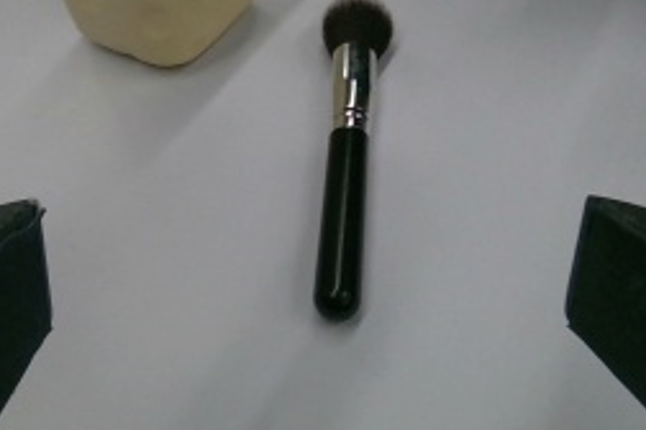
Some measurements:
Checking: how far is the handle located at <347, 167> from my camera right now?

About 21.7 cm.

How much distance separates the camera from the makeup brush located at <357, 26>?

The camera is 25.7 cm from the makeup brush located at <357, 26>.

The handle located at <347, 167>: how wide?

It's about 1.5 cm across.

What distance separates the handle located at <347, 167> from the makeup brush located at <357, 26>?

7.9 cm or so.

